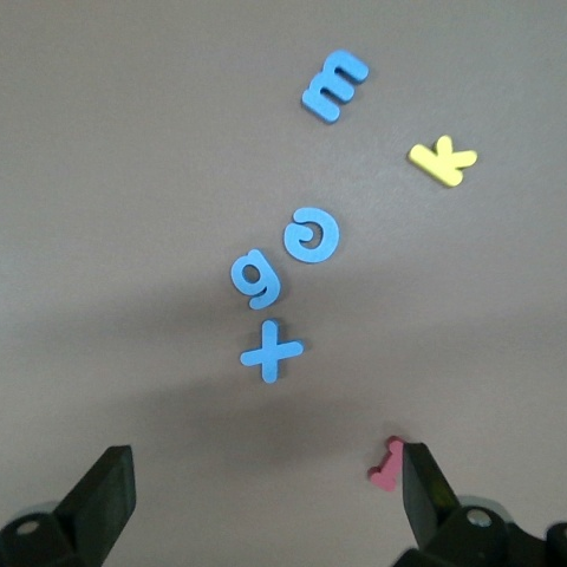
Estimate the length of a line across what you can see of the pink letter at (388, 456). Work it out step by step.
Actual size ~ 3.4 cm
Opposite edges: (380, 487), (395, 435)
Size in pixels = sqrt((395 - 380)**2 + (487 - 435)**2) = 54 px
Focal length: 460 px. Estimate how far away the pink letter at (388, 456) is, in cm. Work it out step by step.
Depth = focal length * actual size / size in pixels = 460 * 3.4 / 54 = 29.0 cm
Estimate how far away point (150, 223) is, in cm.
27.1
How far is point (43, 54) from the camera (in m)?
0.26
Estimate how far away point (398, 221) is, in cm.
26.7
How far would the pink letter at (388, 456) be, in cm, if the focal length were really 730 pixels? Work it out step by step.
Depth = focal length * actual size / size in pixels = 730 * 3.4 / 54 = 46.0 cm
